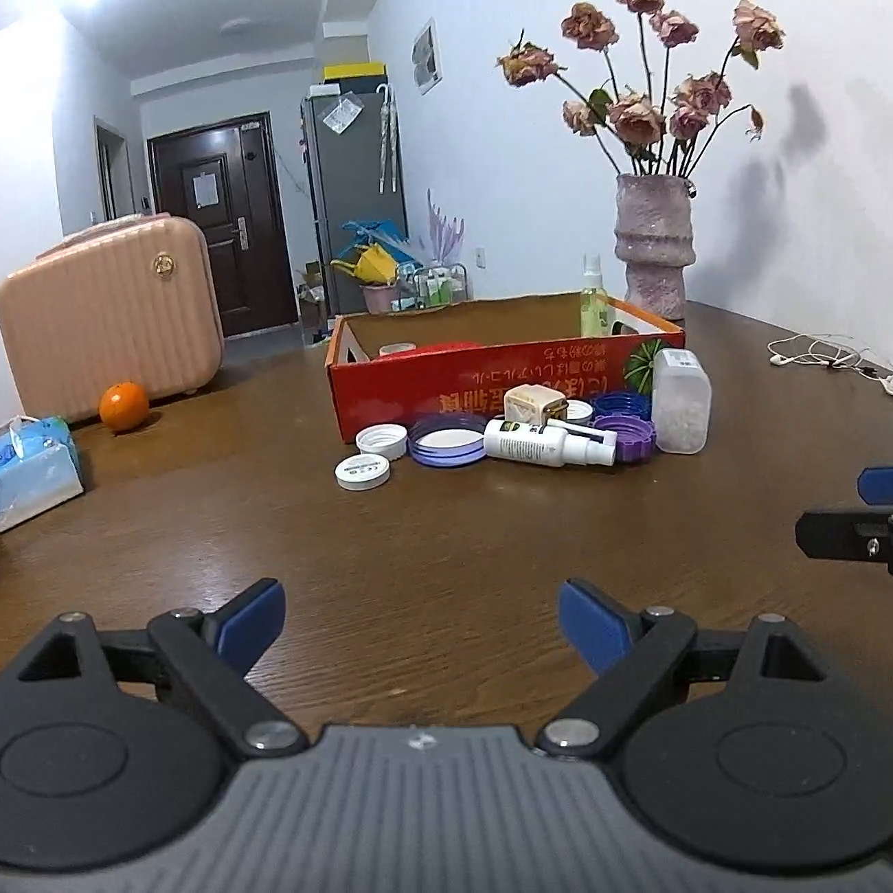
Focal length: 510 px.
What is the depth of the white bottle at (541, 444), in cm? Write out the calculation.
True size ≈ 9.5 cm
Edge pixels: (484, 438), (614, 453)
Size in pixels = √((614 − 484)² + (453 − 438)²) = 131 px
Distance = focal length × true size / size in pixels = 510 × 9.5 / 131 = 37.0 cm
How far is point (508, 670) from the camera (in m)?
0.213
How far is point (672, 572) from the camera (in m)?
0.254
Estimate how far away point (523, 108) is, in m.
1.343
